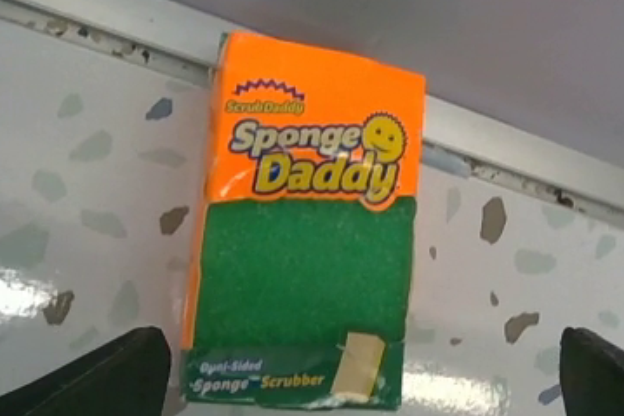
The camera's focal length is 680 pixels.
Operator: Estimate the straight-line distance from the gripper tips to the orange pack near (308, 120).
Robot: I estimate 9.2cm.
